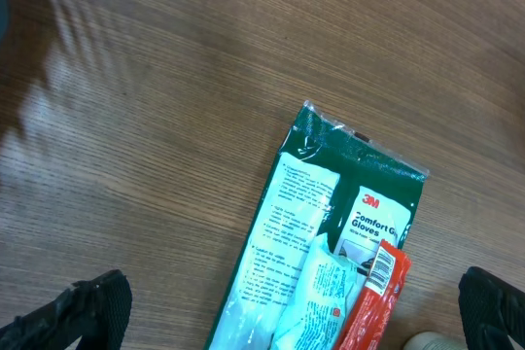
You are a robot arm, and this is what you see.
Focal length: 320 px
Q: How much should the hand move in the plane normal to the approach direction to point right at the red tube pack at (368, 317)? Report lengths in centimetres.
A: Right: 5.1 cm, down: 11.0 cm.
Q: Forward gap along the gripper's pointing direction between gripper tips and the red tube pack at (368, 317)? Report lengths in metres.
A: 0.080 m.
